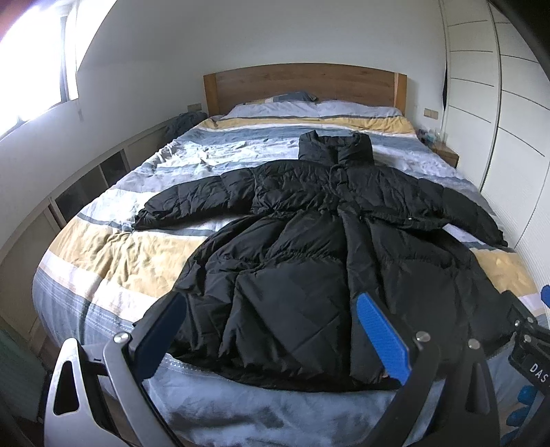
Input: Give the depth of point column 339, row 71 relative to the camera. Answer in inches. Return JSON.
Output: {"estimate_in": 53.6}
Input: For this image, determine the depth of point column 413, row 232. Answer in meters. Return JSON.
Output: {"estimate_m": 0.354}
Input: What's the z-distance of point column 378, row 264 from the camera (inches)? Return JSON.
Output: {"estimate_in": 11.9}
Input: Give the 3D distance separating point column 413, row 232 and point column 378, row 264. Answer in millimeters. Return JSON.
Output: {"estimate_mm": 133}
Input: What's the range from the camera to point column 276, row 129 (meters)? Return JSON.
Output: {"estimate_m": 1.238}
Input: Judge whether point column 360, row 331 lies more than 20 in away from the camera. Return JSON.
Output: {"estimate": false}
